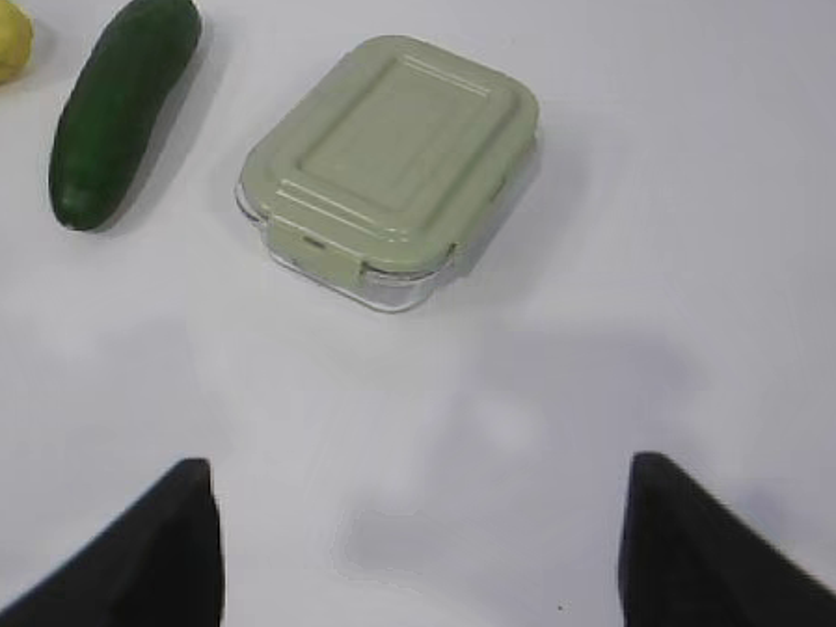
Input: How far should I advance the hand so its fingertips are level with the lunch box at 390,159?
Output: About 29.7 cm along the axis.
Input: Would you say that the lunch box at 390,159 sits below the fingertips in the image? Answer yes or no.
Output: No.
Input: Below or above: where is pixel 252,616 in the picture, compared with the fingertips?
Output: In the picture, pixel 252,616 is below the fingertips.
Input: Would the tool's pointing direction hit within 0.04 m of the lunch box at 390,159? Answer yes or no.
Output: yes
